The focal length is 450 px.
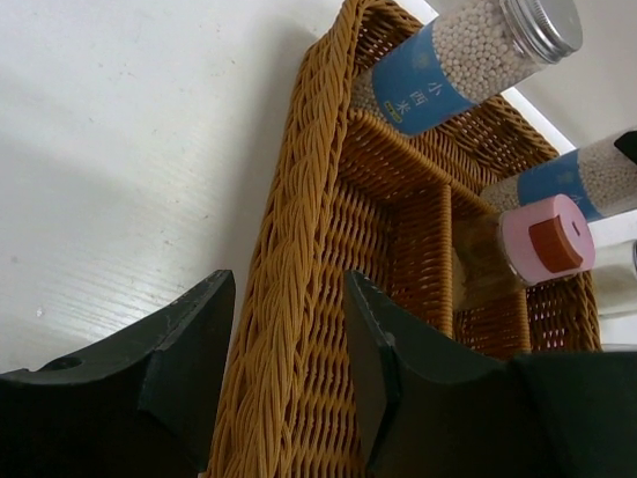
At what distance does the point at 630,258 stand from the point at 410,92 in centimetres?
29.0

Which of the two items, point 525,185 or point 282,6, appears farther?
point 525,185

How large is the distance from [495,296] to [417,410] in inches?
10.08

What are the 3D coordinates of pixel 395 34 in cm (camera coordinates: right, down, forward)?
(5.8, -15.4, 33.6)

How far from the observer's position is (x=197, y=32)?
11.15 inches

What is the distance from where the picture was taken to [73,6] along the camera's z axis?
23.5cm

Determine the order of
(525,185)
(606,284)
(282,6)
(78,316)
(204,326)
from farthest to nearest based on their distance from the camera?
1. (606,284)
2. (525,185)
3. (282,6)
4. (78,316)
5. (204,326)

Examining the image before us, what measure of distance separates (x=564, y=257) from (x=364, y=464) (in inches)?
6.36

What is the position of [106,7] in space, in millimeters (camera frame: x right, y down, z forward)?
(-121, -132, 248)

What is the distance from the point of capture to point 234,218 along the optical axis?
0.854 feet

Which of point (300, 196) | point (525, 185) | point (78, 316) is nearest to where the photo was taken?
point (78, 316)

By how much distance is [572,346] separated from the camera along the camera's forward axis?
0.370 m

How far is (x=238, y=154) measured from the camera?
276 millimetres

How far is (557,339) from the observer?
0.381 meters

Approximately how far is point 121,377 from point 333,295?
21.8cm

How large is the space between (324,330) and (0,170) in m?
0.182

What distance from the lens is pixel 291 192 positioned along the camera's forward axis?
9.98 inches

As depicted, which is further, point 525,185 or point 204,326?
point 525,185

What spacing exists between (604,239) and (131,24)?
25.30 inches

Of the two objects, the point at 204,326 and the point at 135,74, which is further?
the point at 135,74

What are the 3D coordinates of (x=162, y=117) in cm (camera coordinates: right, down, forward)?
(-8.8, -6.9, 24.9)

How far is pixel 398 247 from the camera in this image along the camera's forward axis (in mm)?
316

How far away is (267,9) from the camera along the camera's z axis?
0.333 metres
